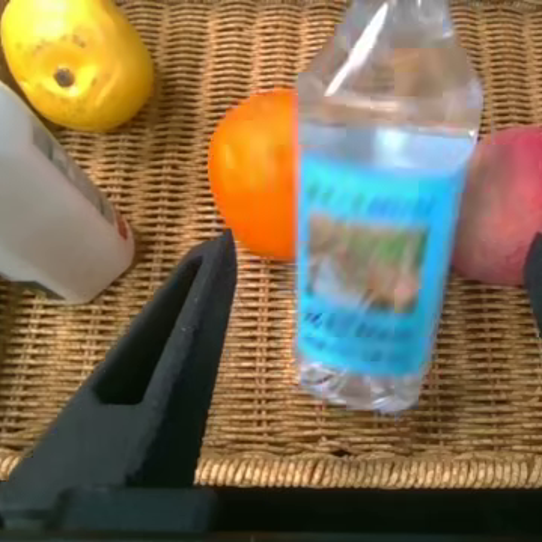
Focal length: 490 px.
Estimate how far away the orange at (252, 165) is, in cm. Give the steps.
Real size: about 7.0 cm
Edge pixels: (252, 97), (252, 250)
Apparent size = 250 - 97 = 153 px
Depth = focal length * real size / apparent size = 490 * 7.0 / 153 = 22.4 cm
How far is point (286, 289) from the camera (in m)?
0.258
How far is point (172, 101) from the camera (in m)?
0.299
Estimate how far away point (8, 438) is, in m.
0.229
